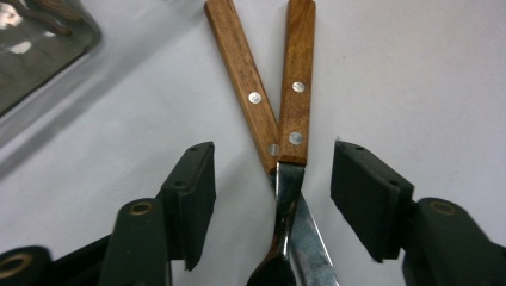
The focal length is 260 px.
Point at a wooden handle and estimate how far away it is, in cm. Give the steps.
Pixel: (297, 72)
Edge pixels: (283, 81), (310, 82)
Size in pixels = √((310 − 283)² + (82 − 81)²) = 27 px
Real size ≈ 1.3 cm
Depth = focal length × real size ÷ size in pixels = 260 × 1.3 ÷ 27 = 12.5 cm
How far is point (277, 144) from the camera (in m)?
0.122
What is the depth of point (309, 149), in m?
0.135
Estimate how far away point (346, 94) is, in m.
0.144
